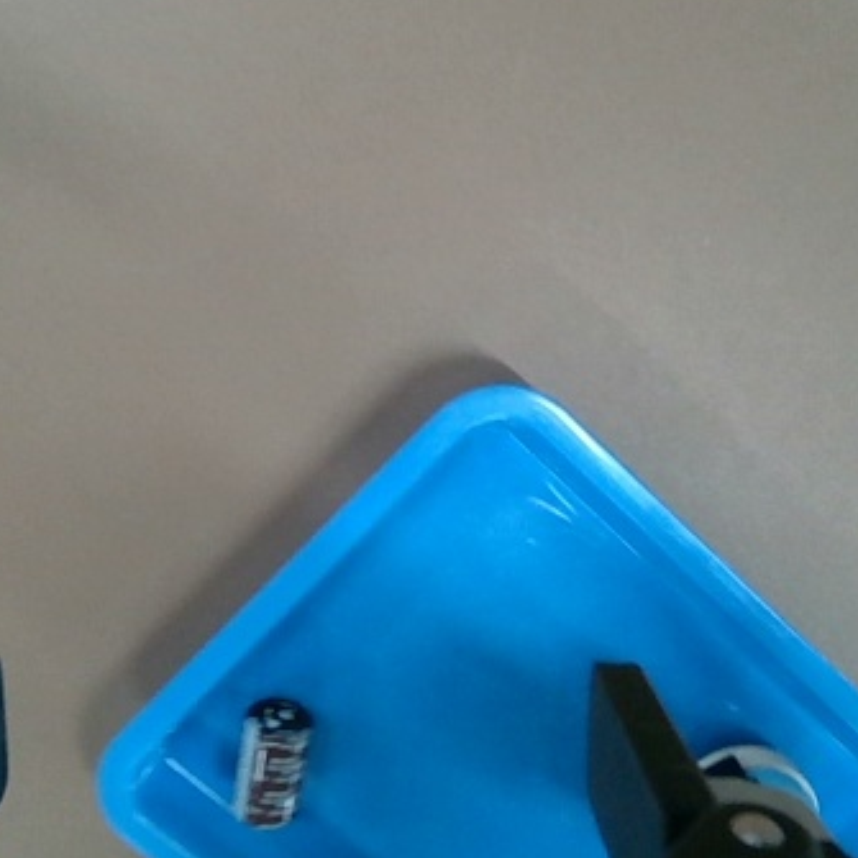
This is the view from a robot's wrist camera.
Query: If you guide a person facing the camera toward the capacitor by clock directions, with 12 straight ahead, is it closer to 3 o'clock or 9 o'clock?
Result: 3 o'clock.
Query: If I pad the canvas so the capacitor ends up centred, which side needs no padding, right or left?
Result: Right.
